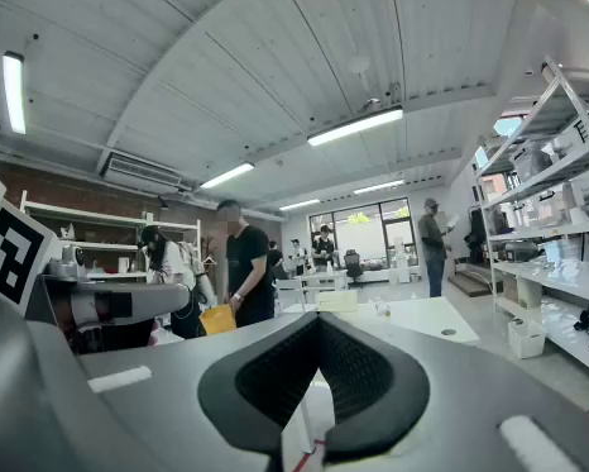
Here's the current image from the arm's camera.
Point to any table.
(x=448, y=320)

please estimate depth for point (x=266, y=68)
Roughly 1.47 meters.

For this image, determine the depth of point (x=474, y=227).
Roughly 3.77 meters from the viewpoint.

